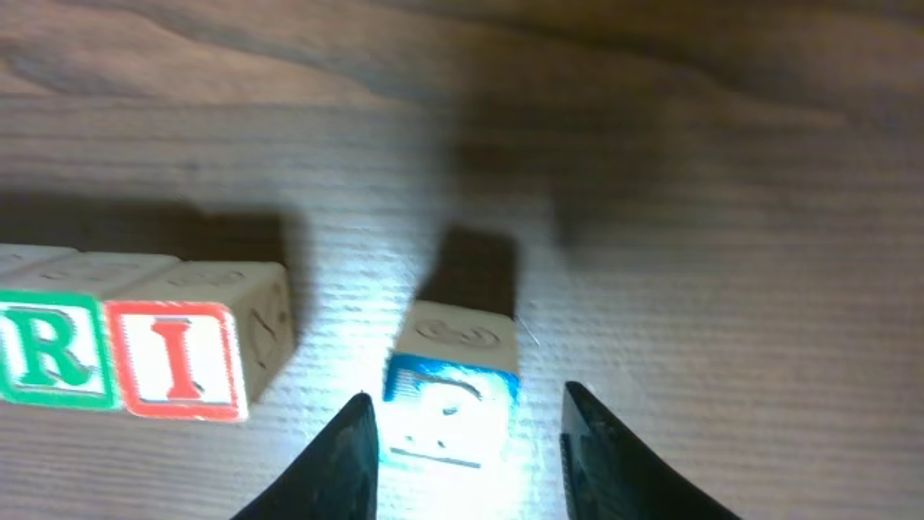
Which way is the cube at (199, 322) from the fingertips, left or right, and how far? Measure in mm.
Left by 56 mm.
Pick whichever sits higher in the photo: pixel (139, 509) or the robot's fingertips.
The robot's fingertips.
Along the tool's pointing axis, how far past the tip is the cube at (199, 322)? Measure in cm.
1.5 cm.
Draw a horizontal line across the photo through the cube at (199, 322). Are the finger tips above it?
No.
